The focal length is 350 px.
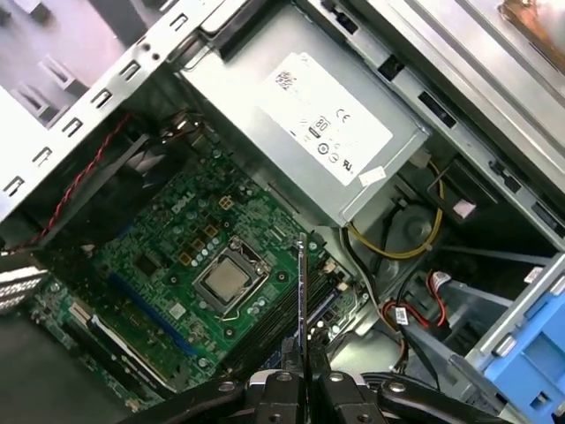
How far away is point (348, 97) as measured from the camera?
0.208 metres

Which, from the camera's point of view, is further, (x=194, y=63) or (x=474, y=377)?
(x=474, y=377)

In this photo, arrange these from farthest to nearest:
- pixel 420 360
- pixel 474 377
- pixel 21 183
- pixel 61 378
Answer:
pixel 61 378 > pixel 420 360 > pixel 474 377 > pixel 21 183

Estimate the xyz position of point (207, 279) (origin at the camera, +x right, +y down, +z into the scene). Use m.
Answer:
(-0.072, 0.061, 0.338)

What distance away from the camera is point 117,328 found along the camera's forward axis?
27.4cm

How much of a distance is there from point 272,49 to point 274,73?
15 mm

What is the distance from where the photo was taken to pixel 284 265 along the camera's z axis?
347 mm

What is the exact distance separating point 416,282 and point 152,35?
1.030 ft

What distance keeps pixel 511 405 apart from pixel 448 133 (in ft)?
0.531

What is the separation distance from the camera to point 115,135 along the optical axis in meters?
0.201

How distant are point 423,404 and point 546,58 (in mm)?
434

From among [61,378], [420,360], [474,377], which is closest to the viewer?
[474,377]

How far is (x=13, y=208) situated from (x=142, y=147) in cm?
7.5

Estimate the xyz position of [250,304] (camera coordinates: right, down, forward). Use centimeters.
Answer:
(-3.1, 8.6, 34.6)

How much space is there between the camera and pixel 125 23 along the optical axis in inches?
13.01

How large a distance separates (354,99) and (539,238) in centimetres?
14.2

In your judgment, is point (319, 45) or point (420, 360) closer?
point (319, 45)

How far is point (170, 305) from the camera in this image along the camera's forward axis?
1.124ft

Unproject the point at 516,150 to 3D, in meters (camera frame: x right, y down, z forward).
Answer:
(0.130, -0.037, 0.192)

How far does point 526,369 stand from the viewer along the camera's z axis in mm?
196

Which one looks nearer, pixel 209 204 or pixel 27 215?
pixel 27 215

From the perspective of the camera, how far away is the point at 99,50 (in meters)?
0.351

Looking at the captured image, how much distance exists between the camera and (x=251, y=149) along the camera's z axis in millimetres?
247
